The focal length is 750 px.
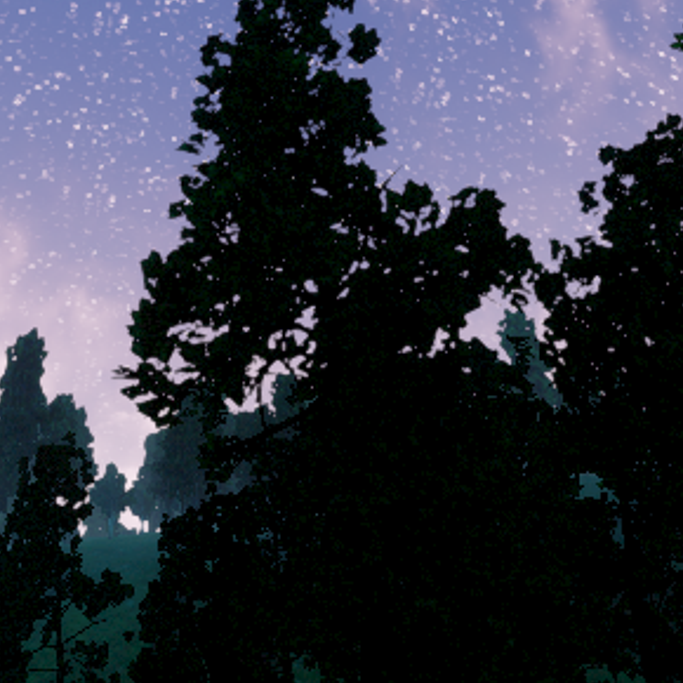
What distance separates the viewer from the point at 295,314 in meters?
37.9

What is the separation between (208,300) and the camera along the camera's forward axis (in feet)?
115

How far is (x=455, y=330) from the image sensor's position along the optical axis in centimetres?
2954

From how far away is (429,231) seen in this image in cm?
3514

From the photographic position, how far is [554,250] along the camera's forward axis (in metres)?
30.3
